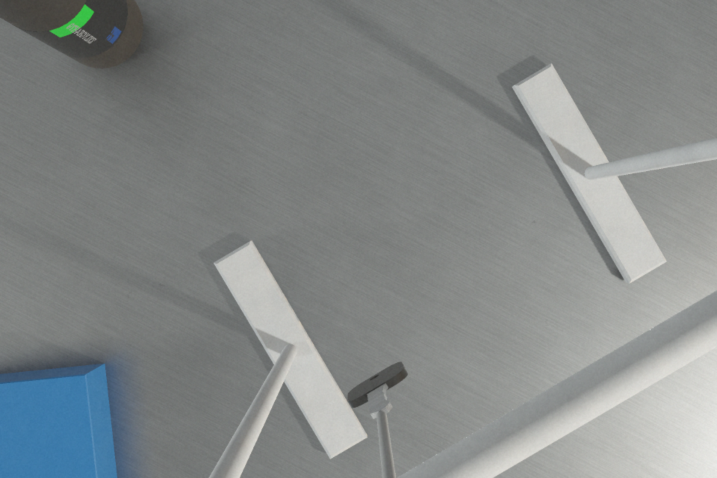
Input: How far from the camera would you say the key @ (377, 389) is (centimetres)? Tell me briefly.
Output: Maybe 28.1 centimeters.
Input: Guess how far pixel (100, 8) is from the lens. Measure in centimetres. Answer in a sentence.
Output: I'd estimate 49.6 centimeters.
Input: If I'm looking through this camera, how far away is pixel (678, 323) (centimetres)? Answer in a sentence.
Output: I'd say 16.7 centimeters.
